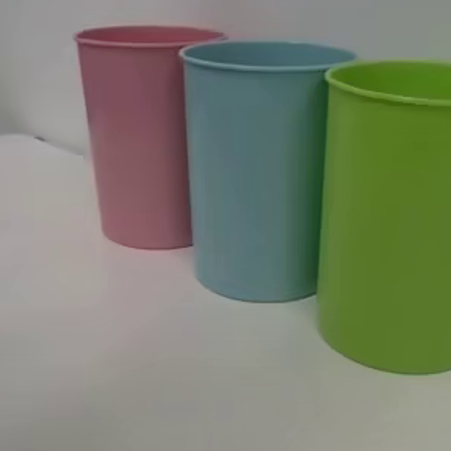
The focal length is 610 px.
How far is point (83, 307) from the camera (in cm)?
58.8
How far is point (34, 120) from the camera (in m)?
1.045
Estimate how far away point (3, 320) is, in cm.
56.3
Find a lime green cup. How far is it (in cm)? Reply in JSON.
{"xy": [420, 191], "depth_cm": 42.4}
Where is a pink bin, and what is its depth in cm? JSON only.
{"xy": [133, 93], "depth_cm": 60.2}
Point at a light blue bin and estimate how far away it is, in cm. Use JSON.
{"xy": [256, 130], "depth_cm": 50.9}
